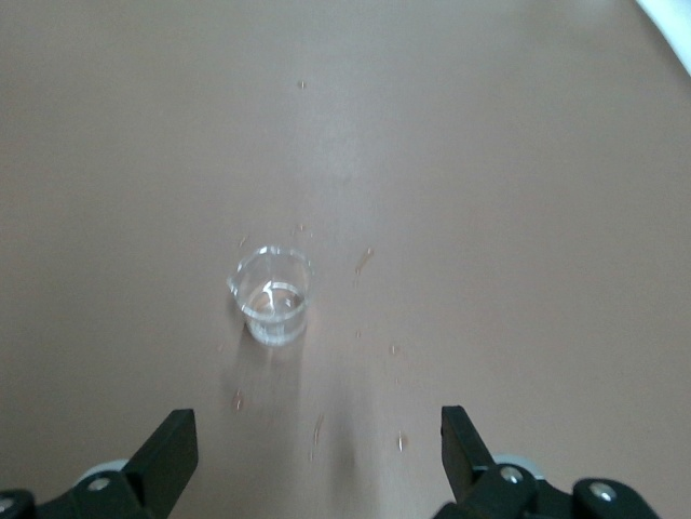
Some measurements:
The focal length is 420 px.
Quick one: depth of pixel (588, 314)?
33.8 cm
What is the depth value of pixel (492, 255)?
35.4 cm
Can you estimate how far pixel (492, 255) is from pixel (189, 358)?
25.2 cm
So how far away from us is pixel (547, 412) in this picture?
29.9 cm
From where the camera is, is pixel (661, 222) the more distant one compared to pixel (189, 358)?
Yep
